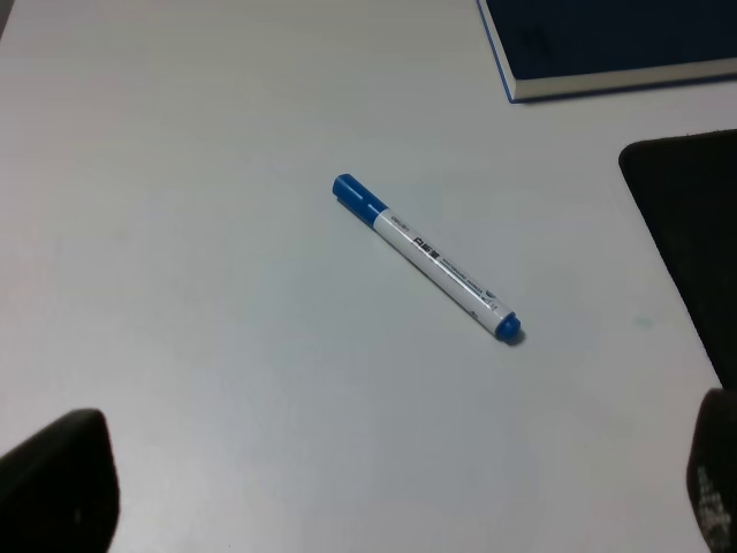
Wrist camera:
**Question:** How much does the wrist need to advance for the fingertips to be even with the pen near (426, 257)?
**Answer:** 255 millimeters

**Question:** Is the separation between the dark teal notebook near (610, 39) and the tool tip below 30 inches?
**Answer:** yes

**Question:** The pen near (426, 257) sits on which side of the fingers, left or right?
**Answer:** right

